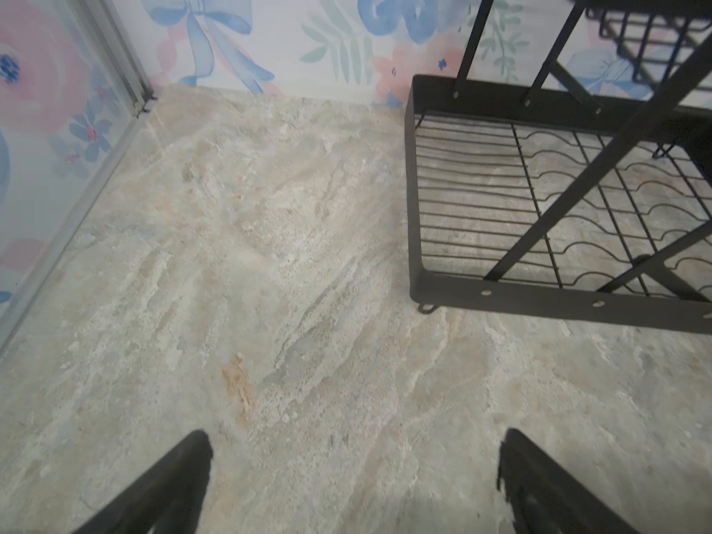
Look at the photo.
What's farther from the viewpoint: the surface at 613,407 or the surface at 701,153? I'd go with the surface at 701,153.
What's farther from the viewpoint: the surface at 300,133 or the surface at 479,448? I'd go with the surface at 300,133.
What's farther from the viewpoint: the surface at 676,426 or the surface at 586,86? I'd go with the surface at 586,86.
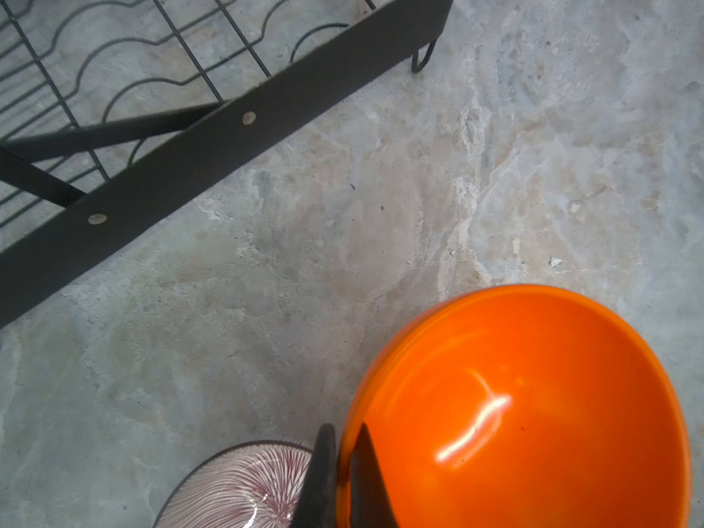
What's farther from the viewpoint: the surface at 160,476 or the surface at 603,377? I'd go with the surface at 160,476.
What's farther from the viewpoint: the surface at 531,458 or the surface at 680,294? I'd go with the surface at 680,294.
What's farther from the viewpoint: the surface at 650,109 or the surface at 296,286? I'd go with the surface at 650,109.
